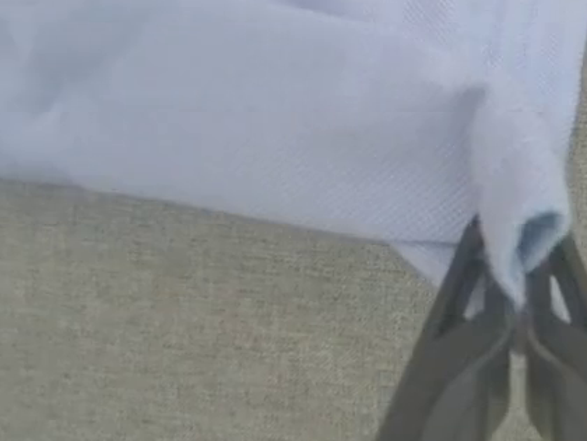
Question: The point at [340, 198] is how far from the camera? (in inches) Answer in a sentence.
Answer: The point at [340, 198] lies at roughly 5.1 inches from the camera.

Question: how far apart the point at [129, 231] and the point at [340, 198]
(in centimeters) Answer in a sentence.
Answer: The Euclidean distance from the point at [129, 231] to the point at [340, 198] measures 9.0 centimeters.

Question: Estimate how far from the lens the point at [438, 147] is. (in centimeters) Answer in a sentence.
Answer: The distance between the lens and the point at [438, 147] is 11.6 centimeters.

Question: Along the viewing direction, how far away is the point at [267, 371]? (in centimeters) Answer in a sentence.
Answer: Seen from the camera, the point at [267, 371] lies at a depth of 18.8 centimeters.

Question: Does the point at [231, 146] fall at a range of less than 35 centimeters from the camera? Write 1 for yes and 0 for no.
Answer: 1

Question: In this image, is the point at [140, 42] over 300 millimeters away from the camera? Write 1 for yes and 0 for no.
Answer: 0

